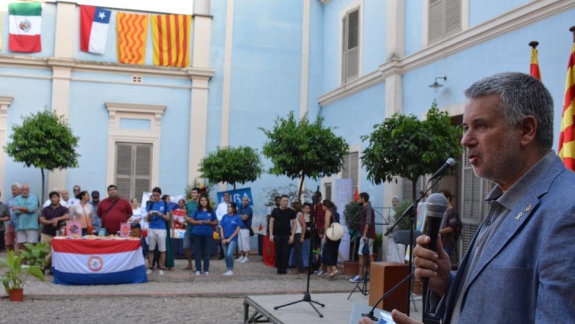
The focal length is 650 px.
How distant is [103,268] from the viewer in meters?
11.9

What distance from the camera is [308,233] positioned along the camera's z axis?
14.8 m

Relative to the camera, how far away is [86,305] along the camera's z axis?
9859mm

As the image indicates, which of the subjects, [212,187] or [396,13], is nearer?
[396,13]

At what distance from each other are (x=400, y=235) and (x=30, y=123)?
12.5m

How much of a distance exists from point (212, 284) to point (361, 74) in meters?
8.14

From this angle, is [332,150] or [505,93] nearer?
[505,93]

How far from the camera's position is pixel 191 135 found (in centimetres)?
2125

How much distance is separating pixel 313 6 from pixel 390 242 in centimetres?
1113

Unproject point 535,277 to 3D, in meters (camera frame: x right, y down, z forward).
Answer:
(0.68, 0.32, 1.79)

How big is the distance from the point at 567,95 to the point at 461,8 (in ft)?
20.4

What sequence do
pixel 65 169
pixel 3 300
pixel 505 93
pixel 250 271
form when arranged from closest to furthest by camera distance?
pixel 505 93 < pixel 3 300 < pixel 250 271 < pixel 65 169

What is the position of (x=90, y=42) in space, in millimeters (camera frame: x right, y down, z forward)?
(-6168, -3747, 20391)

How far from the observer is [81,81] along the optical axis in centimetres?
2050

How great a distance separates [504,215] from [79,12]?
20404mm

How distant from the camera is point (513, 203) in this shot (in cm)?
200

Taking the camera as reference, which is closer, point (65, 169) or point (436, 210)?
point (436, 210)

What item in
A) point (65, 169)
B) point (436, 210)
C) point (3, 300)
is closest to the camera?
point (436, 210)

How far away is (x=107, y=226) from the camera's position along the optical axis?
1275 cm

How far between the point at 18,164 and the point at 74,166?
221 cm

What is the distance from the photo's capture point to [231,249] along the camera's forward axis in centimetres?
1381

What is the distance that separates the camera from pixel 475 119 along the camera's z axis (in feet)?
6.77

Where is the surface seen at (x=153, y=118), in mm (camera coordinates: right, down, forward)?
(-4331, -1410, 21078)
